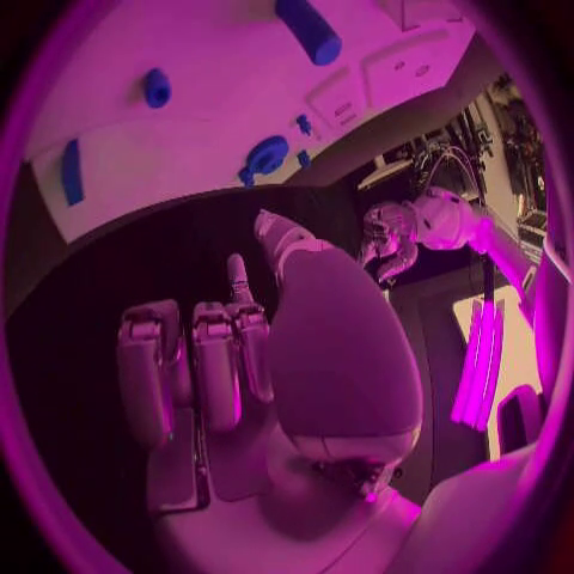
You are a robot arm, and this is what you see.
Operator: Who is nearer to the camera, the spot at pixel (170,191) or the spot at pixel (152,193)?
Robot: the spot at pixel (152,193)
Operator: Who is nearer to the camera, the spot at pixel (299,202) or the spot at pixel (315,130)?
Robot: the spot at pixel (315,130)
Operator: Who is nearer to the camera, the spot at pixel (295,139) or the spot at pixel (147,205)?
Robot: the spot at pixel (147,205)
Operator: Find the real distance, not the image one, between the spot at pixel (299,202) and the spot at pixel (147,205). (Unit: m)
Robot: roughly 0.960 meters
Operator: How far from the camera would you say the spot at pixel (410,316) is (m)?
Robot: roughly 1.953 meters
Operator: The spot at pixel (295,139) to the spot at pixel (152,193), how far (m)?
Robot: roughly 0.198 meters
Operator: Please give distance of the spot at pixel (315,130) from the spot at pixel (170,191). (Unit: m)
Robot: roughly 0.210 meters
